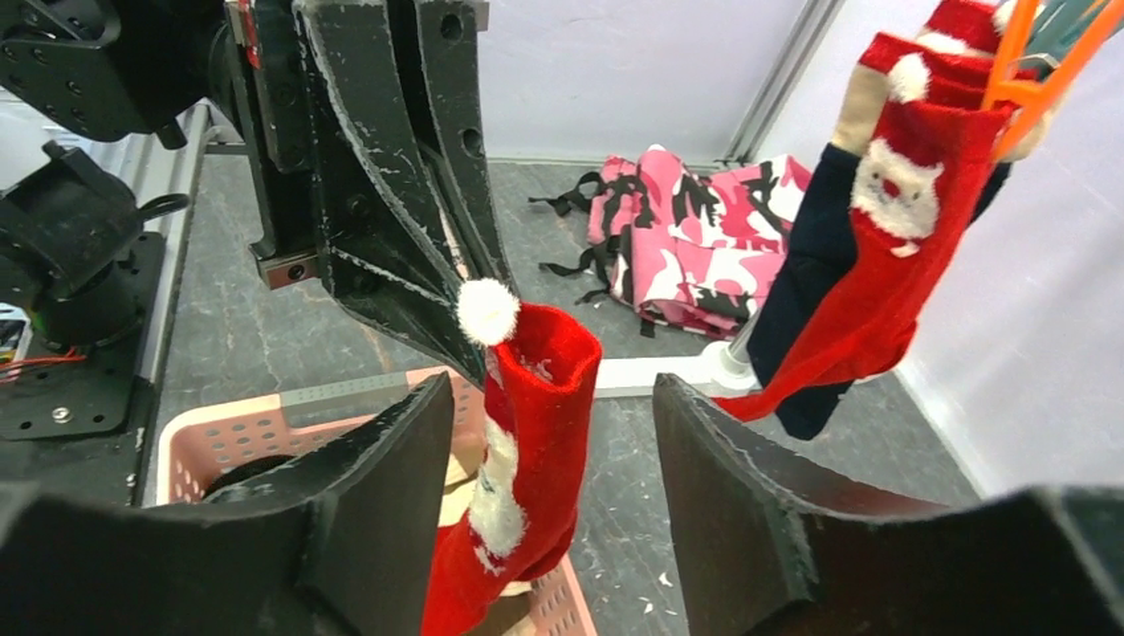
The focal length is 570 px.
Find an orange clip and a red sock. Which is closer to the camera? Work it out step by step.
Orange clip: at (1035, 96), depth: about 20.1 cm
Red sock: at (927, 166), depth: about 23.4 cm
Compare the depths: 20.1 < 23.4
Closer: orange clip
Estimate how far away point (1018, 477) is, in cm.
54.2
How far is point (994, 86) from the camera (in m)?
0.209
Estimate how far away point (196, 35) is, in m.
0.214
